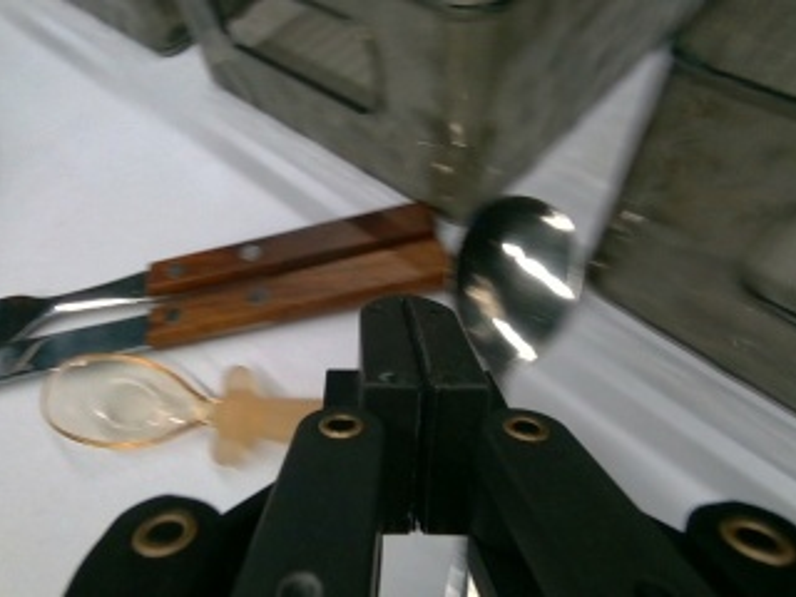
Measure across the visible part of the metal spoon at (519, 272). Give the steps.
True size ≈ 4.7 cm
Endpoints: (519, 197), (519, 359)
Size in the image = 359 − 197 = 162 px
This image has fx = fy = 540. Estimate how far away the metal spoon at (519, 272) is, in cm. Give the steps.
Distance from the camera = focal length × true size / size in the image = 540 × 4.7 / 162 = 15.7 cm
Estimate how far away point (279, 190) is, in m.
0.204
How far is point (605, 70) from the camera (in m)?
0.190
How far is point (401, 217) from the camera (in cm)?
17.6
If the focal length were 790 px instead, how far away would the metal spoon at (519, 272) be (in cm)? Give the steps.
Distance from the camera = focal length × true size / size in the image = 790 × 4.7 / 162 = 22.9 cm
